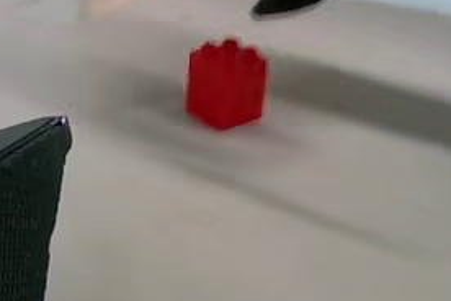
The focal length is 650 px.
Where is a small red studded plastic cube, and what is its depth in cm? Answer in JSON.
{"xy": [227, 80], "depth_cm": 32.7}
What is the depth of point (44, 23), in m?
0.466
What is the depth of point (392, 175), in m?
0.314
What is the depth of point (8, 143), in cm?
8.3
